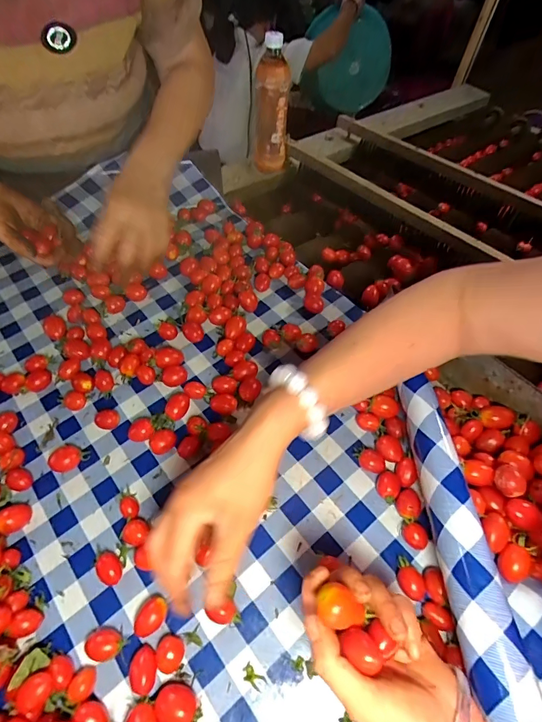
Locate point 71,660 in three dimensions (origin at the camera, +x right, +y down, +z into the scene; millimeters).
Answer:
(-178, 268, 356)

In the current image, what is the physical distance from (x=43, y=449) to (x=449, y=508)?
0.439 m

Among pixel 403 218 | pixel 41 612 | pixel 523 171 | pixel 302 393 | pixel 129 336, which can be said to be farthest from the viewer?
pixel 523 171

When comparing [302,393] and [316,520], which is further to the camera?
[316,520]

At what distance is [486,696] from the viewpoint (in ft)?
0.918

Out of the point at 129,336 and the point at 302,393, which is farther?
the point at 129,336

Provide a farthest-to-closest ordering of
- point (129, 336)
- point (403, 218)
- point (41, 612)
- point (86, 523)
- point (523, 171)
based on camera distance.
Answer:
1. point (523, 171)
2. point (403, 218)
3. point (129, 336)
4. point (86, 523)
5. point (41, 612)

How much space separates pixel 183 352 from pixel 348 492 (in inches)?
10.96

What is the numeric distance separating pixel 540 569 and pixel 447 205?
2.354 ft

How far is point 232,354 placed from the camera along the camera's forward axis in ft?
1.714

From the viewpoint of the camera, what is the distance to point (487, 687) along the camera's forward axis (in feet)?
0.923

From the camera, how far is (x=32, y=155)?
0.557 meters

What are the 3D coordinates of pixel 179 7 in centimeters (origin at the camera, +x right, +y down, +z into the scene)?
(-12.5, -48.2, 54.3)

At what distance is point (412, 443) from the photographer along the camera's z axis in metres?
0.406

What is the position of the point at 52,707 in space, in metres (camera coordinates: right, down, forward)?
(-0.183, 0.291, 0.334)

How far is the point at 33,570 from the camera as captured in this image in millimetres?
396

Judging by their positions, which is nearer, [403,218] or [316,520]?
[316,520]

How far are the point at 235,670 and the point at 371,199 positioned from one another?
2.317 ft

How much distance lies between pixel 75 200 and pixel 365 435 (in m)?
0.612

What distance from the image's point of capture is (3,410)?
1.647ft

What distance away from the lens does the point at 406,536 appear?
1.314ft

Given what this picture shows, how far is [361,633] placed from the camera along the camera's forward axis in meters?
0.266

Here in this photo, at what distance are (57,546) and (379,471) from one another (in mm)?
346
